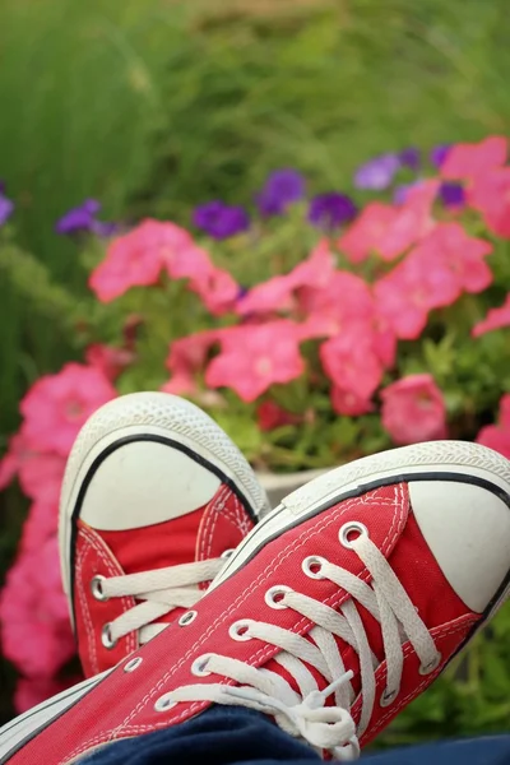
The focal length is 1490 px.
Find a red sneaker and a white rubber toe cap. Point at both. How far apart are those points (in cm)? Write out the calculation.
Red sneaker: pixel (147, 520), depth: about 77.4 cm
White rubber toe cap: pixel (145, 487), depth: about 77.3 cm
Gap in the image plane: about 1.7 cm
Depth gap = 77.4 - 77.3 = 0.1 cm
Total distance = sqrt(gap in the image plane^2 + depth gap^2) = sqrt(1.7^2 + 0.1^2) = 1.7 cm
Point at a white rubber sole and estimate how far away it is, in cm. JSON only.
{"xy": [161, 426], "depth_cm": 77.0}
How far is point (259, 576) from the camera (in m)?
0.703
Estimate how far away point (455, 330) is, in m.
0.890
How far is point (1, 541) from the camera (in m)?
1.027
